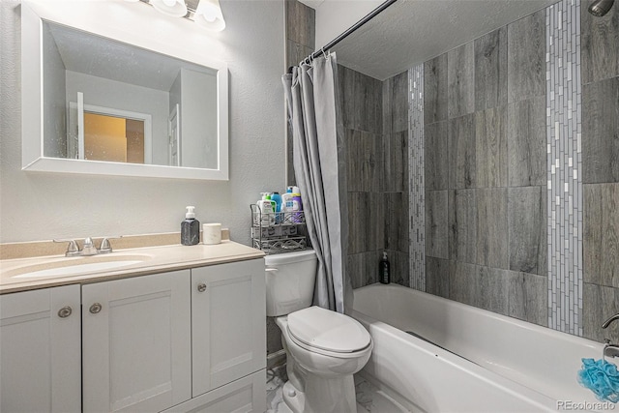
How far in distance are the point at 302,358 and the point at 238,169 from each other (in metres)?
1.08

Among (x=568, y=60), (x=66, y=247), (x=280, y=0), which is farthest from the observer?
(x=280, y=0)

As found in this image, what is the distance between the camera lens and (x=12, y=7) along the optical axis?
1088mm

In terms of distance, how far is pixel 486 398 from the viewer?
104cm

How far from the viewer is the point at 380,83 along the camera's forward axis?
237 cm

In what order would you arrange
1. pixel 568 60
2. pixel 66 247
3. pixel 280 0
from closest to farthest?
pixel 66 247, pixel 568 60, pixel 280 0

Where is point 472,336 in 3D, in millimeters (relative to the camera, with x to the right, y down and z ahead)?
(1065, 847, 1760)

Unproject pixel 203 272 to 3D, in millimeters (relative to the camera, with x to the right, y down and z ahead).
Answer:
(-421, 261, 1069)

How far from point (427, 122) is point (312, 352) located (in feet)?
5.96

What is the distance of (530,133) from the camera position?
62.6 inches

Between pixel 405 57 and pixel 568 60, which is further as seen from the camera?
pixel 405 57

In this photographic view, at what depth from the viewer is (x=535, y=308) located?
1578mm

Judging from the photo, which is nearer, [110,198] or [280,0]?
[110,198]

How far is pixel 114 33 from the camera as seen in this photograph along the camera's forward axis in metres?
1.27

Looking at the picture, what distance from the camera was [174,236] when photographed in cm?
141

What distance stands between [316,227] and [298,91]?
859mm

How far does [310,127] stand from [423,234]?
1.26 m

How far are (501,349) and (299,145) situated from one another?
1.74 meters

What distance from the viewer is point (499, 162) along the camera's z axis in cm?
171

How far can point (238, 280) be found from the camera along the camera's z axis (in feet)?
3.83

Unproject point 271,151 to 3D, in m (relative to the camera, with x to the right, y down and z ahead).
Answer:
(-0.25, -0.36, 1.78)

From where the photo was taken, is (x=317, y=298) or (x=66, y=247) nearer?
(x=66, y=247)

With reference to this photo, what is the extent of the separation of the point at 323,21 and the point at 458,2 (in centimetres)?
84
